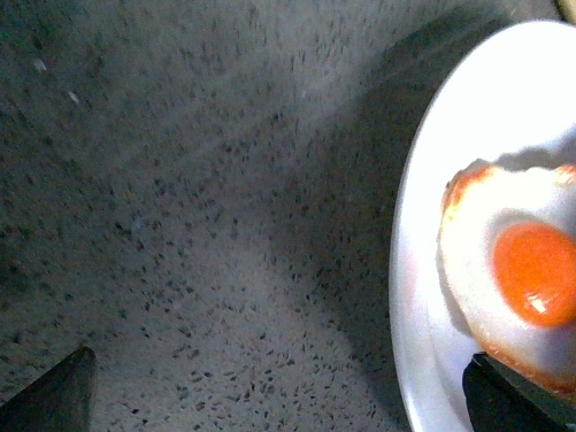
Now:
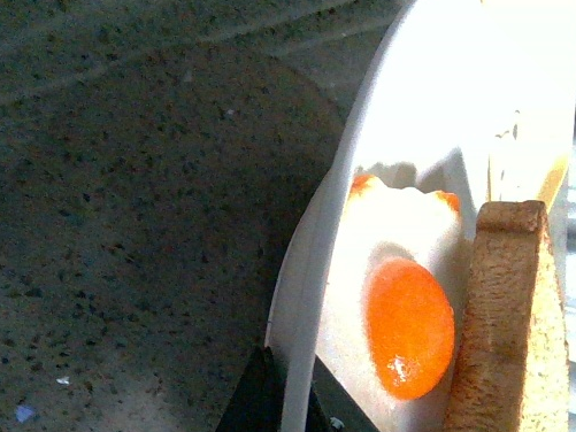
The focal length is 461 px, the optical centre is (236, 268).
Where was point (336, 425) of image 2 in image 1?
on the gripper
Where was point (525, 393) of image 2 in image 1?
out of view
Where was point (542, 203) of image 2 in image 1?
out of view
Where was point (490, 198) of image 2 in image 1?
out of view
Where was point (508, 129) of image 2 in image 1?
out of view
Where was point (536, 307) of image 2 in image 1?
out of view
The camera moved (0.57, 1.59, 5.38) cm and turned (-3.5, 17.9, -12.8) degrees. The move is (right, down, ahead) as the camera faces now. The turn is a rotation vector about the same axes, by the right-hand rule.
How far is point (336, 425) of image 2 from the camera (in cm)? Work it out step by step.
In image 1: it moves with the camera, so can't triangulate
Depth by eye ≈ 7.4 cm
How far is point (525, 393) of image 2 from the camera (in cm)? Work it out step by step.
In image 1: out of view, so can't triangulate
Depth by eye ≈ 12.9 cm
